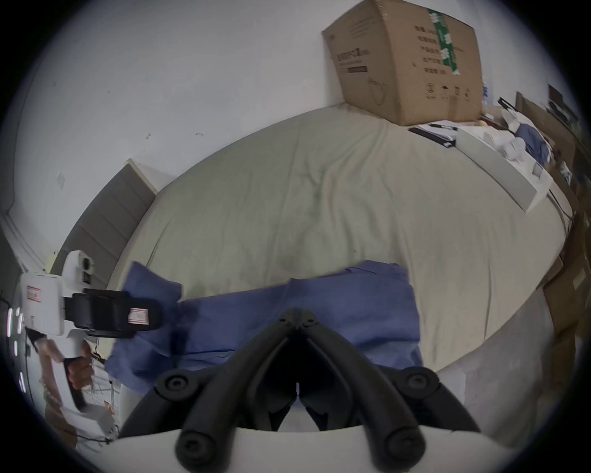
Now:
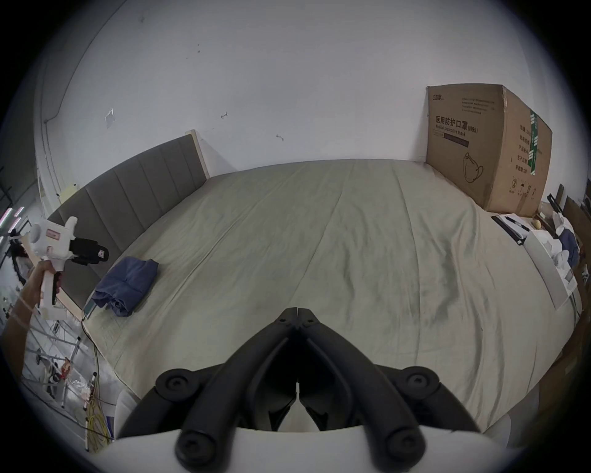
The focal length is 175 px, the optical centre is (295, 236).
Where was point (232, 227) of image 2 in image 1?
[166, 228]
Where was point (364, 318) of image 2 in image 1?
[228, 265]
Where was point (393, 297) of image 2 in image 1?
[253, 241]
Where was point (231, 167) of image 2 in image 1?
[171, 176]
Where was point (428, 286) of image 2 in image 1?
[289, 221]
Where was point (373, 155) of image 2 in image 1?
[288, 115]
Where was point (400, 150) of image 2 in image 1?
[314, 100]
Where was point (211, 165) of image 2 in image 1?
[155, 181]
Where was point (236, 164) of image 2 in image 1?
[174, 172]
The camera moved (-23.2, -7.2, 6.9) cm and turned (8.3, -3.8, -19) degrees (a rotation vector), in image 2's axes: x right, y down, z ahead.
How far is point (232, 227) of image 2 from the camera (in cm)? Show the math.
Same point in image 1: (166, 228)
Lens distortion: too large to triangulate
Estimated depth ≈ 51.2 cm
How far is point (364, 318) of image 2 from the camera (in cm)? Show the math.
Same point in image 1: (228, 265)
Lens distortion: too large to triangulate
Estimated depth ≈ 24.2 cm
